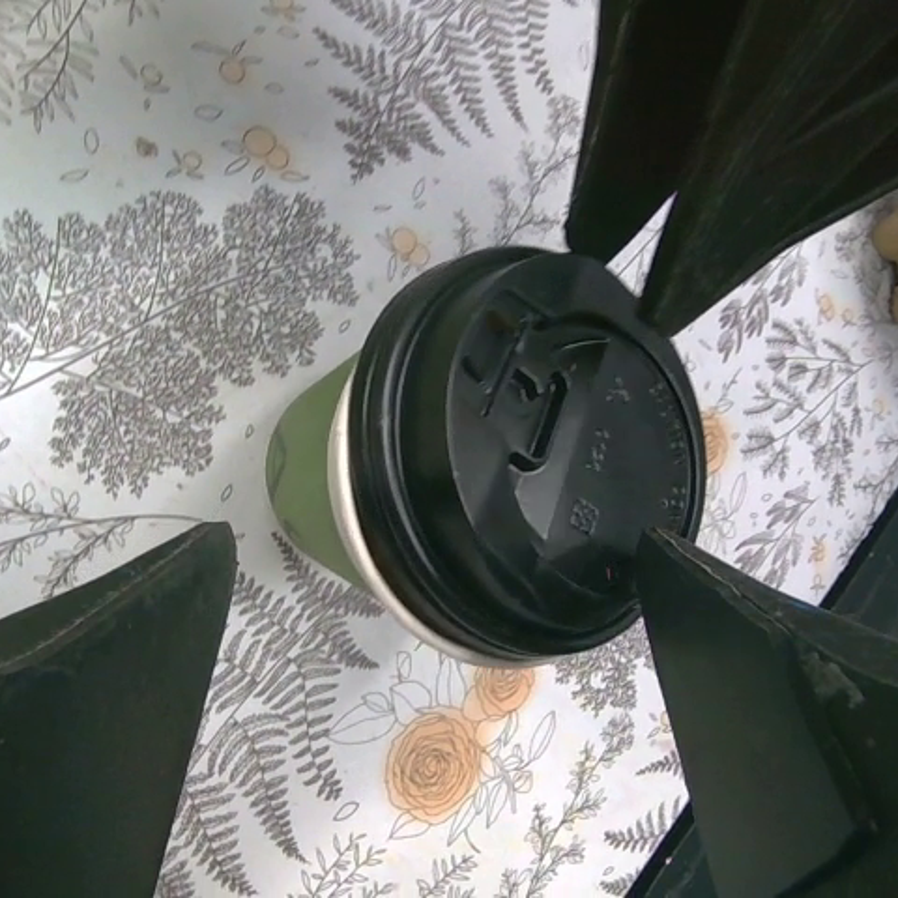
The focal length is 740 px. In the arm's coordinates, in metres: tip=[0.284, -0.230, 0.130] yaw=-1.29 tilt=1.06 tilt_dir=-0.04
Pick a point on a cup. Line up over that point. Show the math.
Cup: at (479, 468)
Where the gripper would land: (435, 544)
Gap right in the picture ≈ -0.001 m
Gap up in the picture ≈ 0.014 m
Picture right, in the arm's axes = (cos(yaw), sin(yaw)) = (cos(-1.29), sin(-1.29)) = (0.277, -0.961)
Picture up, in the arm's axes = (-sin(yaw), cos(yaw)) = (0.961, 0.277)
Move = gap right × picture right + gap up × picture up = -0.001 × (0.277, -0.961) + 0.014 × (0.961, 0.277) = (0.013, 0.005) m
Goal = tip + move = (0.284, -0.230) + (0.013, 0.005) = (0.297, -0.225) m
Distance to move = √(0.013² + 0.005²) = 0.014 m
Already lined up (within 0.02 m)? 0.014 < 0.02, so yes
